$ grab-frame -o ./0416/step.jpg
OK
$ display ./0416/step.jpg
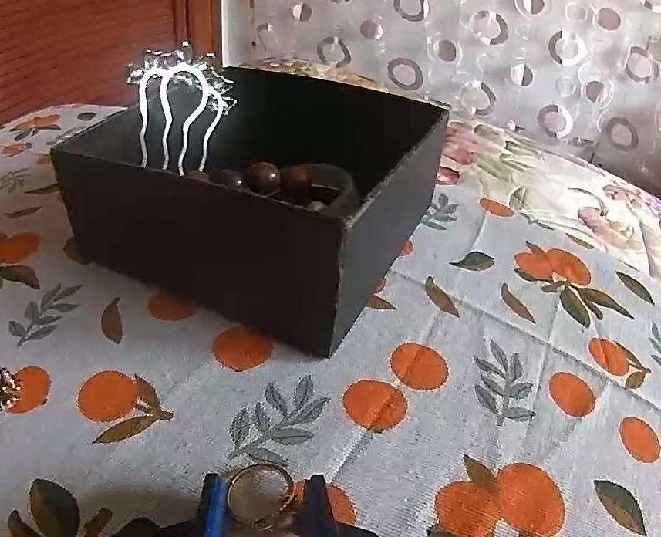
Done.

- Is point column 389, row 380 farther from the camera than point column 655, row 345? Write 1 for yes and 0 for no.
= 0
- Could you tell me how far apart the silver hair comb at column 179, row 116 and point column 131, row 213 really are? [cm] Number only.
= 8.0
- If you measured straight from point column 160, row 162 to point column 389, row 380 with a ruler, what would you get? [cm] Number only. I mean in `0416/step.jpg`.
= 14.4
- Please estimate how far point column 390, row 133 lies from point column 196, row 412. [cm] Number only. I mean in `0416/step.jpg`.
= 15.9
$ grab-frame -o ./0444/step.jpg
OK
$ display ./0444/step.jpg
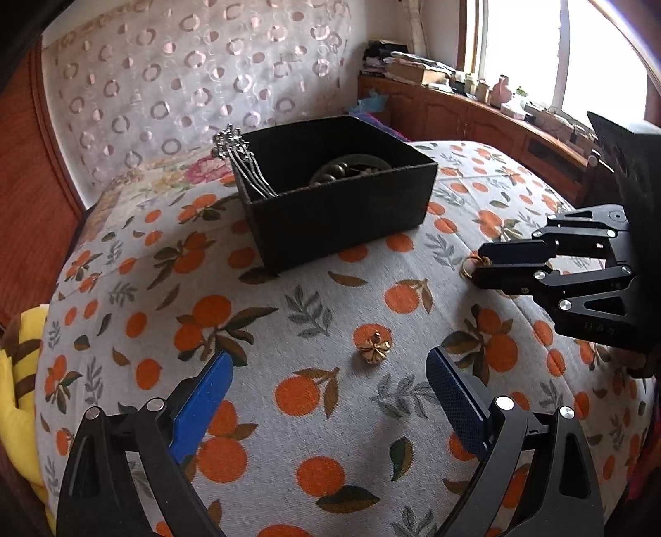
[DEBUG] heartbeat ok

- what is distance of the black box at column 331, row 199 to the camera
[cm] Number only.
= 13.6
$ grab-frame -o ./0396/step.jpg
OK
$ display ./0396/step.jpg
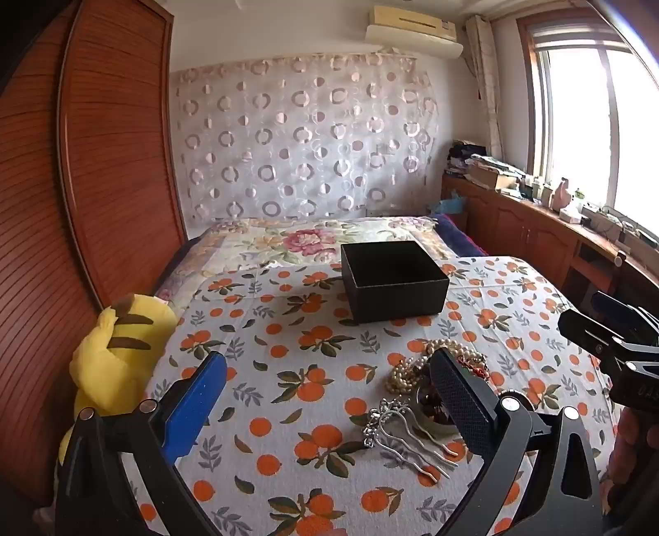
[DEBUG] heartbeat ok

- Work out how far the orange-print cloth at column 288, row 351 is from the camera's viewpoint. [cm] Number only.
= 29.0
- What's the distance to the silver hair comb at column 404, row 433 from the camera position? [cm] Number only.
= 19.4
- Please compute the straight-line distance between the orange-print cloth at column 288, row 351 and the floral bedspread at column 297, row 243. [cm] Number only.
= 99.2
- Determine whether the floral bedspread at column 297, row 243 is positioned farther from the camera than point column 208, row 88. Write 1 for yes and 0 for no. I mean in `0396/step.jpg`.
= 0
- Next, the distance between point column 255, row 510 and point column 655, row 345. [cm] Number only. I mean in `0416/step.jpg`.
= 20.0
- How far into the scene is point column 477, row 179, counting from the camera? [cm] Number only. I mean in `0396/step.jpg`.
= 166.3
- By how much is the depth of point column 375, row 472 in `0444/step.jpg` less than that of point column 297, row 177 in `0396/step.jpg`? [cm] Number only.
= 193.3
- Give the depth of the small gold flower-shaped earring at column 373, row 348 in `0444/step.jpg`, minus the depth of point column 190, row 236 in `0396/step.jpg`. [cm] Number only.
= -200.8
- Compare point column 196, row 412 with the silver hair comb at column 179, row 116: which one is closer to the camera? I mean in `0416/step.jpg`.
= point column 196, row 412
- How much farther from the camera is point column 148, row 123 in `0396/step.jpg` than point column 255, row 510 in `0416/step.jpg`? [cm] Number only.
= 63.9
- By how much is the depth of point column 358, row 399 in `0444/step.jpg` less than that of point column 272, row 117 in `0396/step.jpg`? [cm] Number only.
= 162.1
